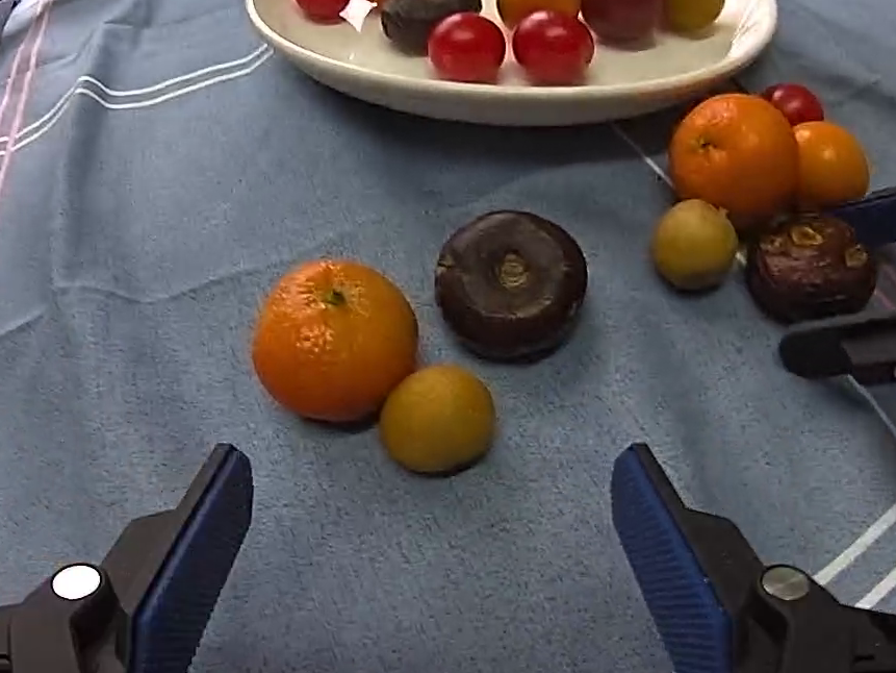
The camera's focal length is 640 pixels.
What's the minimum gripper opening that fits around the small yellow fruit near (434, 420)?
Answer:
0.029 meters
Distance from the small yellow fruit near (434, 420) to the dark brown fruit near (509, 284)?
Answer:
0.044 meters
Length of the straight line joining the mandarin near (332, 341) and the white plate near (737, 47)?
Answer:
0.199 meters
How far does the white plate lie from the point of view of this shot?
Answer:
0.224 meters
